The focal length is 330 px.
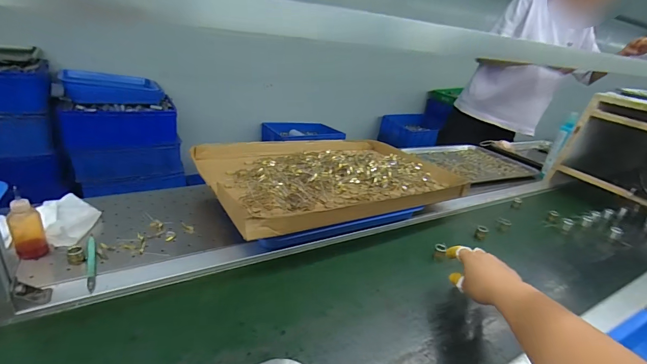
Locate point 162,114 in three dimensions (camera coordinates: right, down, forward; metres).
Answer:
(-0.747, -0.313, 1.548)

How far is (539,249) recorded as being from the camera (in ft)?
2.242

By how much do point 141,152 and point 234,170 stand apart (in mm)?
1038

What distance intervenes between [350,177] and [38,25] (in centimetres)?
153.1

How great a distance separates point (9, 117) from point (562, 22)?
2142 millimetres

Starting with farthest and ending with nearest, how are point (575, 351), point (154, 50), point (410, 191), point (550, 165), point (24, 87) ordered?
point (154, 50), point (24, 87), point (550, 165), point (410, 191), point (575, 351)

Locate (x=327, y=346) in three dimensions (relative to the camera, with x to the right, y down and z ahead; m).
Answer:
(0.005, 0.203, 0.414)

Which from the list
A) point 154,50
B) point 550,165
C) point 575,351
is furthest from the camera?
point 154,50

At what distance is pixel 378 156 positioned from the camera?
0.832m

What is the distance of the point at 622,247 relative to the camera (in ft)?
2.333

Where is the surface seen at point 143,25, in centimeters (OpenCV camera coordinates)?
(-92.7, -80.6, 172.5)

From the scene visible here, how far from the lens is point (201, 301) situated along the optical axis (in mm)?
443

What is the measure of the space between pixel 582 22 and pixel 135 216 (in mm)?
1648

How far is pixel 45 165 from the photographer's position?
1353mm

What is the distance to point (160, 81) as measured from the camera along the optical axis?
6.304ft

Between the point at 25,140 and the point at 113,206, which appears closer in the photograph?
the point at 113,206

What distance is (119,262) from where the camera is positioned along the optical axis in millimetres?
483

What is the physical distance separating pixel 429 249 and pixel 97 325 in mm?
517

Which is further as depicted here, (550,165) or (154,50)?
(154,50)

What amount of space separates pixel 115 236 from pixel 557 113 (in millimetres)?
1769

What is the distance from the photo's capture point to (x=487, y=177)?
0.993 metres

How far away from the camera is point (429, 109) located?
8.769ft
